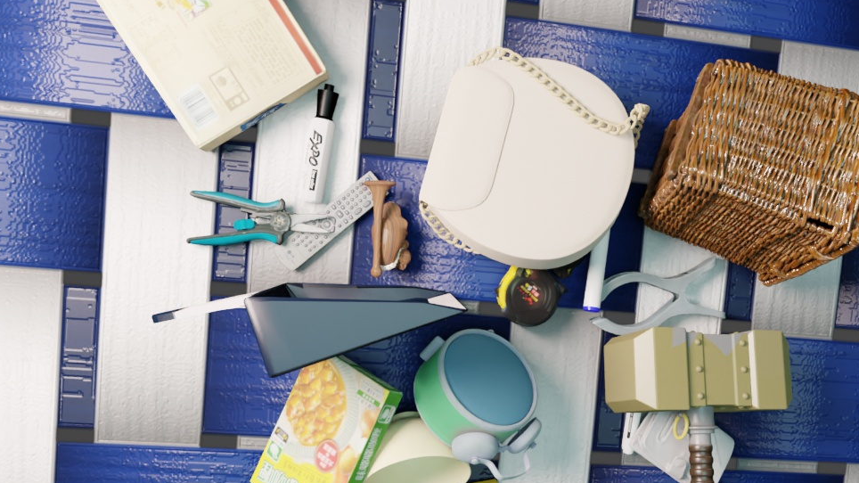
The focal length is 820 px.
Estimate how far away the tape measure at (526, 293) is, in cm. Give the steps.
Edges: (496, 291), (564, 291)
Physical size across the line of sight ≈ 7.6 cm
Size in pixels = 564 − 496 = 68 px
Distance = focal length × physical size / size in pixels = 820 × 7.6 / 68 = 91.6 cm
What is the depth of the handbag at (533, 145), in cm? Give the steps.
Edges: (560, 61), (505, 264)
Physical size across the line of sight ≈ 21.9 cm
Size in pixels = √((560 − 505)² + (264 − 61)²) = 210 px
Distance = focal length × physical size / size in pixels = 820 × 21.9 / 210 = 85.5 cm
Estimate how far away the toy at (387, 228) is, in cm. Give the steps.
Edges: (373, 180), (379, 277)
Physical size across the line of sight ≈ 10.4 cm
Size in pixels = √((379 − 373)² + (277 − 180)²) = 97 px
Distance = focal length × physical size / size in pixels = 820 × 10.4 / 97 = 87.9 cm
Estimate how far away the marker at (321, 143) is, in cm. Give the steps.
Edges: (330, 84), (309, 203)
Physical size across the line of sight ≈ 12.9 cm
Size in pixels = √((330 − 309)² + (203 − 84)²) = 121 px
Distance = focal length × physical size / size in pixels = 820 × 12.9 / 121 = 87.4 cm
